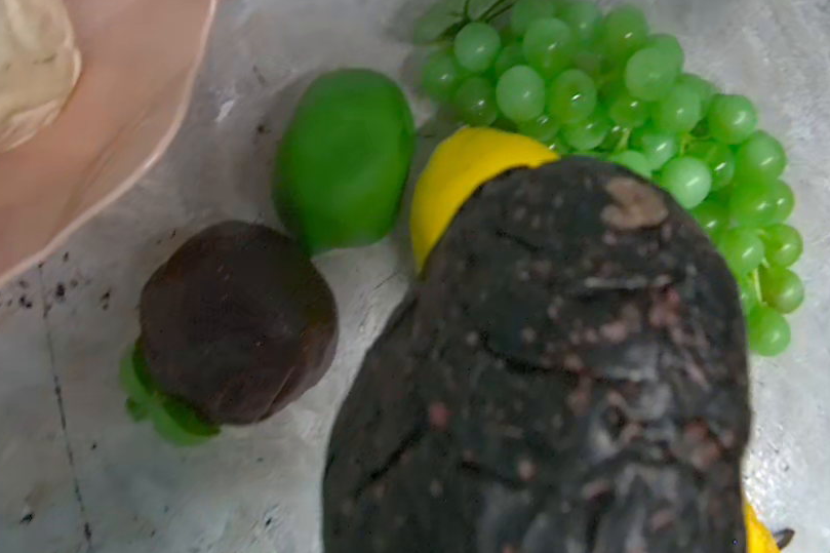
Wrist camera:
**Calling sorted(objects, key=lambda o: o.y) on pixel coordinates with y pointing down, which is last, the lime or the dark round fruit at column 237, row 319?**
the dark round fruit

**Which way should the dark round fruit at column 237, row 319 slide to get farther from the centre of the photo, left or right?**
left

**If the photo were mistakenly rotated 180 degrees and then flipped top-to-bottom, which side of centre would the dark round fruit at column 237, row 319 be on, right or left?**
right

